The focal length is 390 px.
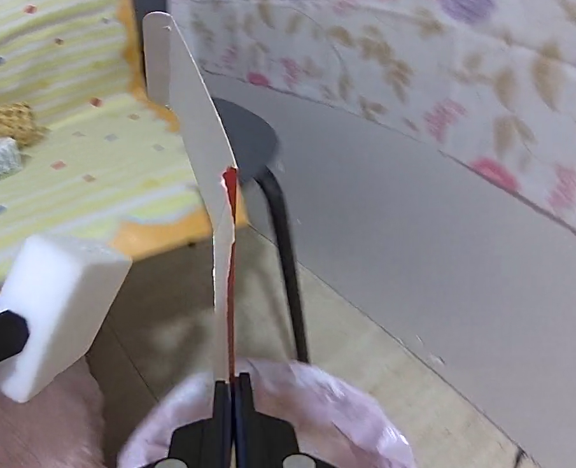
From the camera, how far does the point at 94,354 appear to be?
0.712 meters

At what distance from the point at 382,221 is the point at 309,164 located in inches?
7.48

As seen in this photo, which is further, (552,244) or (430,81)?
(430,81)

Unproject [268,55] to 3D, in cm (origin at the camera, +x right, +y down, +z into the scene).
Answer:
(-2.5, -34.9, 70.9)

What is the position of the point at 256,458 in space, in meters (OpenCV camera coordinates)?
(-0.006, 0.050, 0.077)

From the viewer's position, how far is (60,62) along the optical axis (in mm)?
508

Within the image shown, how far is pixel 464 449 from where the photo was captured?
1.886ft

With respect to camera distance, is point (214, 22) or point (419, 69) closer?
point (419, 69)

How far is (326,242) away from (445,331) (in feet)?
1.018

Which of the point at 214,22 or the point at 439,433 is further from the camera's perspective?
the point at 214,22

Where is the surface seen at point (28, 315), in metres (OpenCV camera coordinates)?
(-0.100, 0.029, 0.126)

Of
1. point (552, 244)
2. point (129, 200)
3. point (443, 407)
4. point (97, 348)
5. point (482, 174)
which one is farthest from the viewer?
point (97, 348)

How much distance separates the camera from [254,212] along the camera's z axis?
1026mm

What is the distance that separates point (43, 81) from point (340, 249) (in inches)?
25.02

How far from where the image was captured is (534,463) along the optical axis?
53.3 centimetres

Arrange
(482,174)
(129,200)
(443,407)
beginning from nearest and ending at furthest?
(129,200), (482,174), (443,407)

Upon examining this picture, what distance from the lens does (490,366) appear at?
58.1 centimetres

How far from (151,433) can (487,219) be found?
50.0cm

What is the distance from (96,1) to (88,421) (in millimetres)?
600

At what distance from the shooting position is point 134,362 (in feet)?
2.321

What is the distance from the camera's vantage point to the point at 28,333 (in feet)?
0.410

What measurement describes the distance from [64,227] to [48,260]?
0.191 metres

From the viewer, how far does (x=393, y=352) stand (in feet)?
2.438
